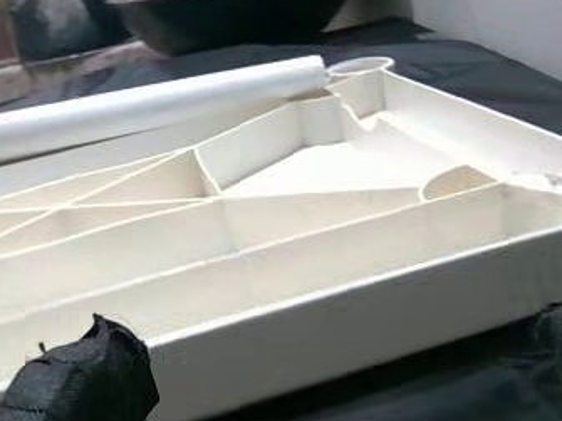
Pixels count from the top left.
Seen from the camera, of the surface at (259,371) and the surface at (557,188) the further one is the surface at (557,188).
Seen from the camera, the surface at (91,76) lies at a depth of 87.5 cm.
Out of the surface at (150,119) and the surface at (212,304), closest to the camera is the surface at (212,304).
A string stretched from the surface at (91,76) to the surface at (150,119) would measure 46.7 cm.
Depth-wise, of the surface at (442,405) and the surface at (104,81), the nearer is the surface at (442,405).
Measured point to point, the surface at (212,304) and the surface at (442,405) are 8.6 cm apart.
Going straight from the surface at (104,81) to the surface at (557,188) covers 67.1 cm.
